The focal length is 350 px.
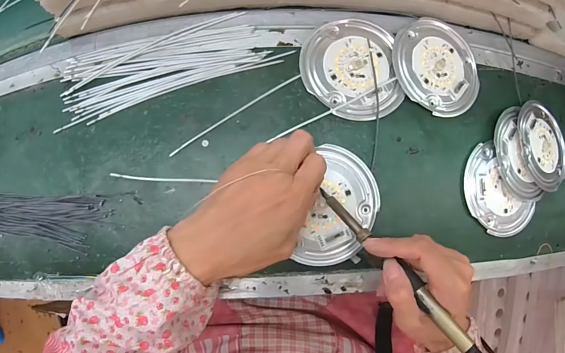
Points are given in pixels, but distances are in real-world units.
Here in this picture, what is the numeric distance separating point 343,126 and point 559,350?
64.7 centimetres

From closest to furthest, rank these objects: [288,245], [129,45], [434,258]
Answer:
1. [434,258]
2. [288,245]
3. [129,45]

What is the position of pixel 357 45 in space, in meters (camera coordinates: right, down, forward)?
(0.071, -0.131, 0.317)

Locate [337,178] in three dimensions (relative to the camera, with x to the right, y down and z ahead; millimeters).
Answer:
(49, 2, 309)

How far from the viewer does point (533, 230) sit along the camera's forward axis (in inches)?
12.59

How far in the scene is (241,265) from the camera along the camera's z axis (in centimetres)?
24.4

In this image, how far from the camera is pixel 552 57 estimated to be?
337mm

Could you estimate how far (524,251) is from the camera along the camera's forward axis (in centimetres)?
32.4

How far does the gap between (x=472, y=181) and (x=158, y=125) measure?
312 mm

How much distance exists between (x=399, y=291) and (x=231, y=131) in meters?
0.197

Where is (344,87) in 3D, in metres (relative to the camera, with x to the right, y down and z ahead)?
(0.057, -0.084, 0.314)

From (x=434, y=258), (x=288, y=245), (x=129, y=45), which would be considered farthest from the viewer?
(x=129, y=45)

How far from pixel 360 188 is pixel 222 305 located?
230mm

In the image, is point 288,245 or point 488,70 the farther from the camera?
point 488,70

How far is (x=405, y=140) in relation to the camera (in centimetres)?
32.0

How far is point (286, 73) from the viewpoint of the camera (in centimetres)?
31.7

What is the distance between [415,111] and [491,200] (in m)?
0.126

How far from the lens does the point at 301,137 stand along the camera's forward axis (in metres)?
0.266

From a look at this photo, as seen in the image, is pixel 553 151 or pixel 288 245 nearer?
pixel 288 245

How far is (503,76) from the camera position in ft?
1.101

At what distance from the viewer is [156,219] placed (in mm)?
304

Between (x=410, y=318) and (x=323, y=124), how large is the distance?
185 millimetres

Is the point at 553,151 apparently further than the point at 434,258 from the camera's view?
Yes
